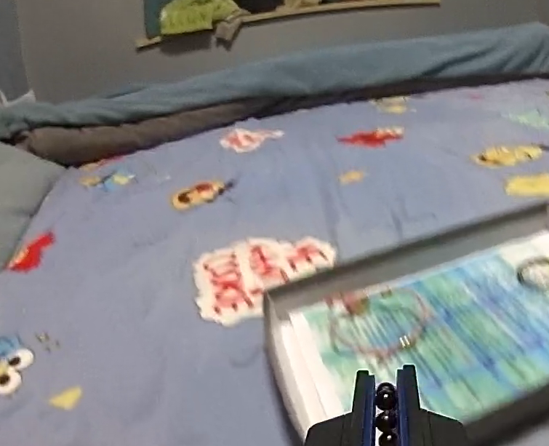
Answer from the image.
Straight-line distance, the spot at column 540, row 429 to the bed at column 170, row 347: 296 mm.
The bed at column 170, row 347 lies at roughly 373 mm from the camera.
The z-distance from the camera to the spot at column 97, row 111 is 1171 mm.
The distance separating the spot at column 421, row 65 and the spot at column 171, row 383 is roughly 1134 mm.
